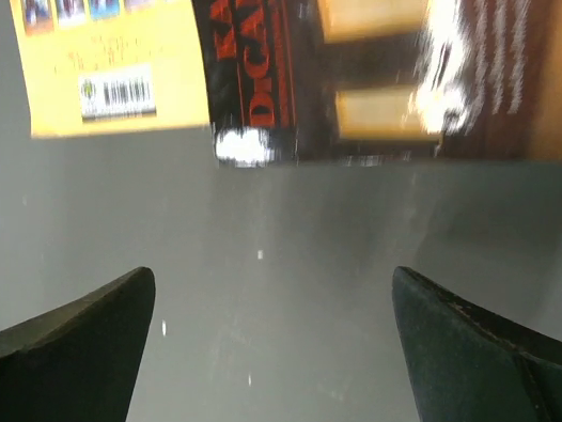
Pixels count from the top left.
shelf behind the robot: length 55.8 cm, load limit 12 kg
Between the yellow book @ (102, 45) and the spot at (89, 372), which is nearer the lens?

spot at (89, 372)

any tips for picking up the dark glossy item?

Grip it firmly but gently by its edges, since the shiny cover could slip or get scuffed.

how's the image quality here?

a bit blurry, with glare spots

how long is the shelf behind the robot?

55.8 cm

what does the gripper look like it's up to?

It seems to be reaching with open jaws toward books on a grey surface, probably to pick one up.

